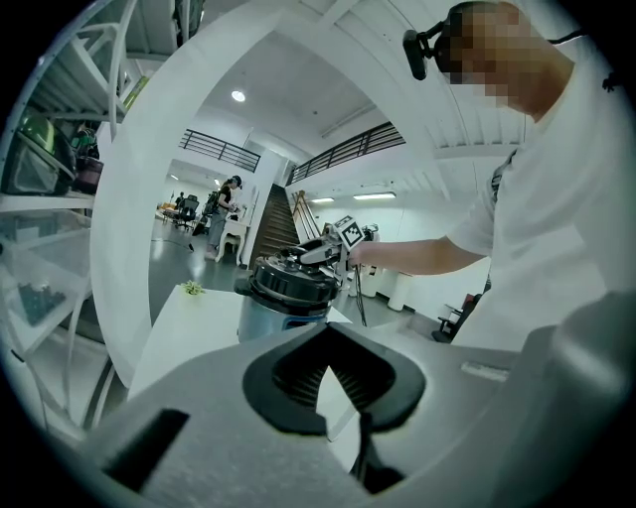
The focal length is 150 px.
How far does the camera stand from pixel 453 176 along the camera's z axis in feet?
6.385

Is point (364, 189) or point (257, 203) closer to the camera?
point (257, 203)

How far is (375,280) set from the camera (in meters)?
3.141

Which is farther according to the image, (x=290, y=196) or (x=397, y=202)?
(x=290, y=196)

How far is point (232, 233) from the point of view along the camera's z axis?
2379 mm

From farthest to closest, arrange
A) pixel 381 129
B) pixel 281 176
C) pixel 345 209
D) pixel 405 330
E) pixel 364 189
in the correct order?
1. pixel 281 176
2. pixel 345 209
3. pixel 364 189
4. pixel 381 129
5. pixel 405 330

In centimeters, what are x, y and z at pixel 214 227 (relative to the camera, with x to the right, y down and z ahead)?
(-183.1, -39.7, 220.1)

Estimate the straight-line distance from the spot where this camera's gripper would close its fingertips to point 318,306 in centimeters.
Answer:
25.0

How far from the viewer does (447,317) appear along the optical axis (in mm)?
2155

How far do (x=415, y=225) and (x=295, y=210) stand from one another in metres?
3.392

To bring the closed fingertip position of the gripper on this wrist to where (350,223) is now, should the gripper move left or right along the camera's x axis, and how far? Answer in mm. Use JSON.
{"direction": "right", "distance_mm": 66}

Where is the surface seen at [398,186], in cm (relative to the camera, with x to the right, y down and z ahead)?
(179.4, -153.3, 314.3)

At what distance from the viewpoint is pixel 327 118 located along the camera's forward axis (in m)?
4.462

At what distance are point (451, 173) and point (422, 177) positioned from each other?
60.8cm

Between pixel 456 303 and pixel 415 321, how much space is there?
2.793ft

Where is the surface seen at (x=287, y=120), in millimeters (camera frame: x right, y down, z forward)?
(-1365, -5135, 4700)

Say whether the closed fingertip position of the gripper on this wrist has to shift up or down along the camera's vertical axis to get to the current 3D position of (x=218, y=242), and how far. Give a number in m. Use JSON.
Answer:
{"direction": "up", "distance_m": 0.200}

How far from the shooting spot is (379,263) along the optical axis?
17.85 inches

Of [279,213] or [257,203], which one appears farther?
[279,213]

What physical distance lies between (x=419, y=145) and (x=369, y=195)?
1.948 m

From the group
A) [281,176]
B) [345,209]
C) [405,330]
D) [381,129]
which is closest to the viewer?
[405,330]

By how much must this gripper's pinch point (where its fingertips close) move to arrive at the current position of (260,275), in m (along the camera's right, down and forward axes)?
(-0.146, 0.001, 0.211)

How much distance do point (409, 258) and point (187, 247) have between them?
359.1 cm

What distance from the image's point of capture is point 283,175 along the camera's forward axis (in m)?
6.510

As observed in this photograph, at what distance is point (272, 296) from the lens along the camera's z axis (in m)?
0.308

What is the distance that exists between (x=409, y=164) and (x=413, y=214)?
1274 mm

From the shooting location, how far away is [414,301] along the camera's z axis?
271.7 centimetres
